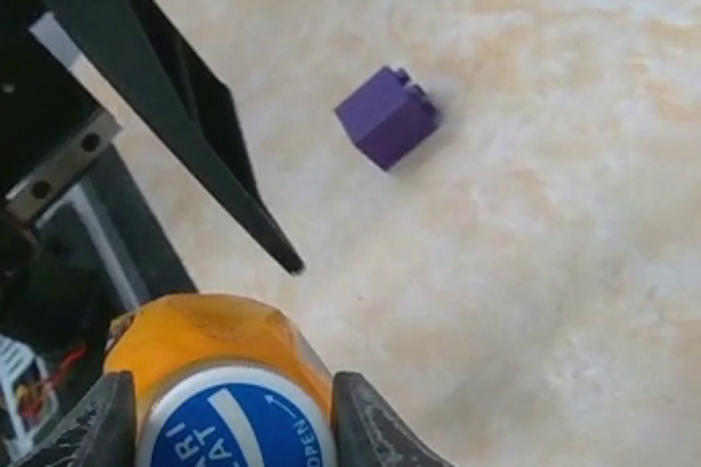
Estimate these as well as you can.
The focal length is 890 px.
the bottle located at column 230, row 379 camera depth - 12.7 cm
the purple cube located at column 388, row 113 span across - 4.5 cm
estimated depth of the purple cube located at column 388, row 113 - 45.8 cm
